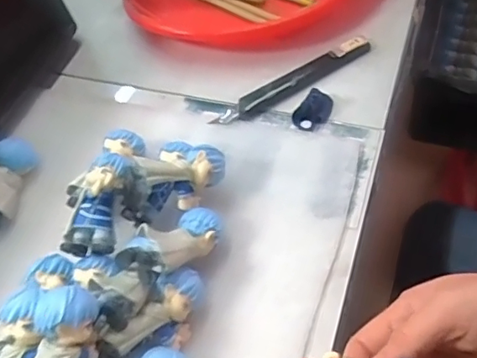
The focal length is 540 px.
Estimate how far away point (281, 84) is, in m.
0.410
